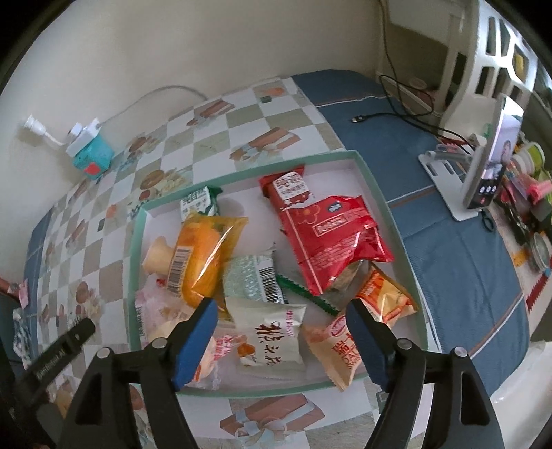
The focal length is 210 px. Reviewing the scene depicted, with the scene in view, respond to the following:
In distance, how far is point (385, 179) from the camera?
0.782 ft

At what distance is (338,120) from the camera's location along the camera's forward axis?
0.29 m

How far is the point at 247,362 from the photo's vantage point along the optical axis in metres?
0.17

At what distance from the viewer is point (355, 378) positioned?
5.75 inches

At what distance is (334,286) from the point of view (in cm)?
17.7

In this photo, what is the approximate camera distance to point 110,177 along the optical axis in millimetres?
343

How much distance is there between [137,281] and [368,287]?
24.9 centimetres

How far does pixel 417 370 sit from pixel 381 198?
18.3cm

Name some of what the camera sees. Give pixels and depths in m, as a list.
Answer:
- green tray [376,193]: 0.204 m
- snacks [221,256]: 0.179 m

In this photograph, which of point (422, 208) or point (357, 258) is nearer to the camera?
point (357, 258)

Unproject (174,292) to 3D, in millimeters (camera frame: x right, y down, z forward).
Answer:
(-84, 39, 152)

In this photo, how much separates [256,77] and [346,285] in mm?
473

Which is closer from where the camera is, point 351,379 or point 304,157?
point 351,379

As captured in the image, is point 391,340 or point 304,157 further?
point 304,157

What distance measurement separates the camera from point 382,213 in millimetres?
202

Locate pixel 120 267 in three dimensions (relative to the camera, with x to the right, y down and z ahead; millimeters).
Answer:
(-233, 34, 246)

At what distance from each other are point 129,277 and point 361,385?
27.4cm

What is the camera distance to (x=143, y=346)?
0.16 metres
